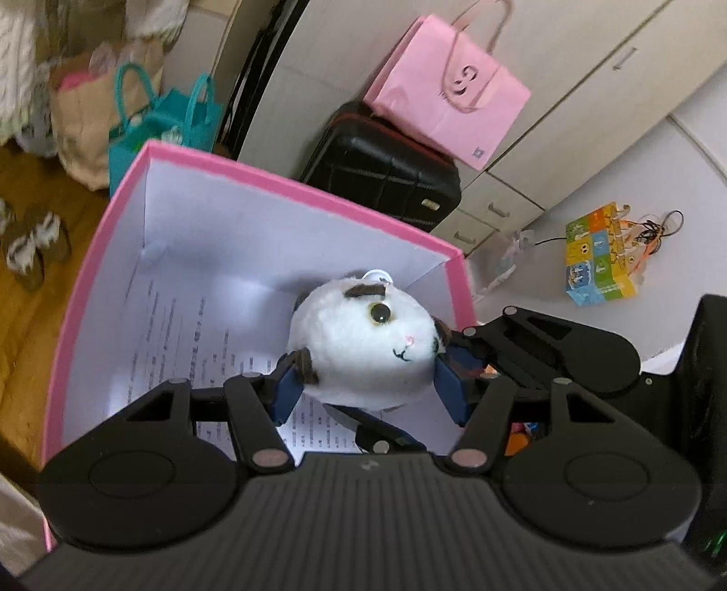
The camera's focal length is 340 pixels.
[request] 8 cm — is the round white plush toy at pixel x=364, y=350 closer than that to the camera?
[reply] No
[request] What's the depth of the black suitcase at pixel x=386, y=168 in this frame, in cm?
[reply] 70.2
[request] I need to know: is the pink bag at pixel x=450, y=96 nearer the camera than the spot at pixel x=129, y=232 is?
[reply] No
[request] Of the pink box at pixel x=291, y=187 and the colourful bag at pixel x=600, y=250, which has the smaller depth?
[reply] pink box
